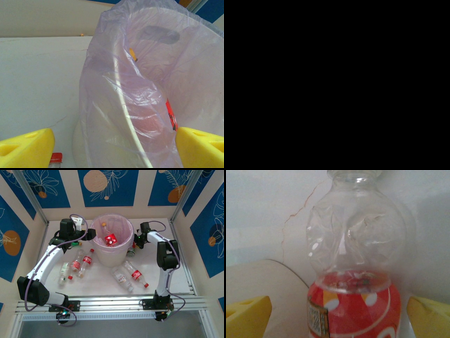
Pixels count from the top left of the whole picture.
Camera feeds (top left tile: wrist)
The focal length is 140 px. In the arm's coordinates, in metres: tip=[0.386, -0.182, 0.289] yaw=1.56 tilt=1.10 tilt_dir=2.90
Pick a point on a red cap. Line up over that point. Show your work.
Red cap: pixel (56, 158)
Where the gripper would land: (65, 164)
Offset right in the picture ~ -0.023 m
Offset up in the picture ~ 0.007 m
Picture right, in the arm's axes = (cos(yaw), sin(yaw)) = (cos(1.56), sin(1.56)) = (0.011, 1.000)
Picture up, in the arm's axes = (-sin(yaw), cos(yaw)) = (-1.000, 0.011)
Move = offset right * picture right + offset up * picture up = -0.023 * (0.011, 1.000) + 0.007 * (-1.000, 0.011) = (-0.007, -0.023) m
New position = tip + move = (0.386, -0.182) + (-0.007, -0.023) = (0.379, -0.205) m
Length of the move = sqrt((-0.007)**2 + (-0.023)**2) = 0.024 m
Lined up before moving (within 0.02 m)? 0.024 >= 0.02, so no
